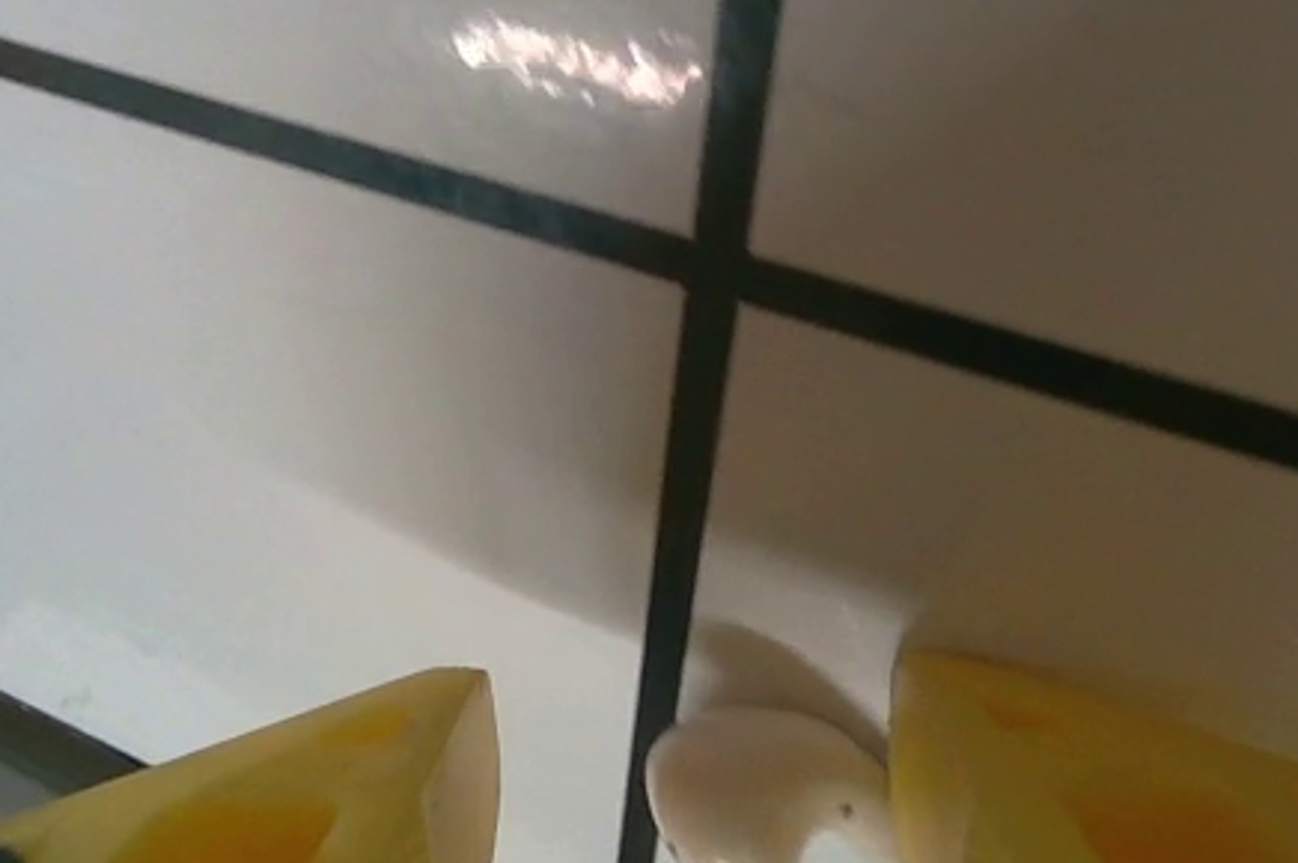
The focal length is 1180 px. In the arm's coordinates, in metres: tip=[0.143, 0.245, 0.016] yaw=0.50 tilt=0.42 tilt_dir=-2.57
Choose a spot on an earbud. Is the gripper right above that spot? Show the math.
Earbud: pixel (745, 784)
Going straight down, the gripper lands at: (721, 661)
Gap right in the picture ≈ 0.004 m
Gap up in the picture ≈ -0.007 m
Picture right, in the arm's axes = (cos(yaw), sin(yaw)) = (cos(0.50), sin(0.50)) = (0.878, 0.479)
Picture up, in the arm's axes = (-sin(yaw), cos(yaw)) = (-0.479, 0.878)
Move = gap right × picture right + gap up × picture up = 0.004 × (0.878, 0.479) + (-0.007) × (-0.479, 0.878) = (0.007, -0.004) m
New position = tip + move = (0.143, 0.245) + (0.007, -0.004) = (0.150, 0.241) m
Length of the move = √(0.007² + (-0.004)²) = 0.008 m
Lined up (within 0.02 m)? 0.008 < 0.02, so yes
